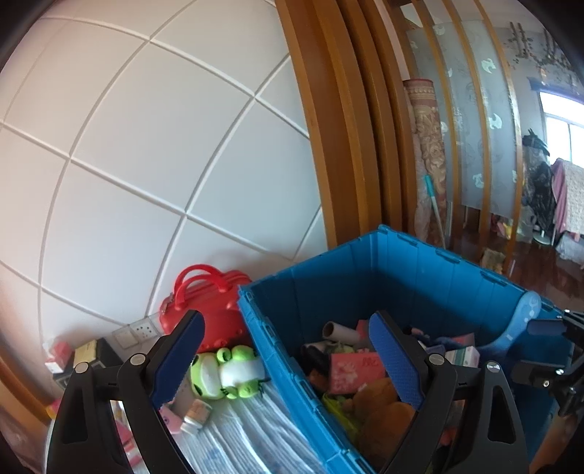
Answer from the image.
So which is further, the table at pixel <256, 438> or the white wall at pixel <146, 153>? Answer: The white wall
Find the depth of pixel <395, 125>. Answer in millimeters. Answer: 736 mm
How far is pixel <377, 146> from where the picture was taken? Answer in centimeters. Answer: 72 cm
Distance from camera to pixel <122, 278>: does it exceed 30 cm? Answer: Yep
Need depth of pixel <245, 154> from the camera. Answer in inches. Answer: 25 in
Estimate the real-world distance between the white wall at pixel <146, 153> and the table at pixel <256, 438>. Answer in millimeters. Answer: 788 mm
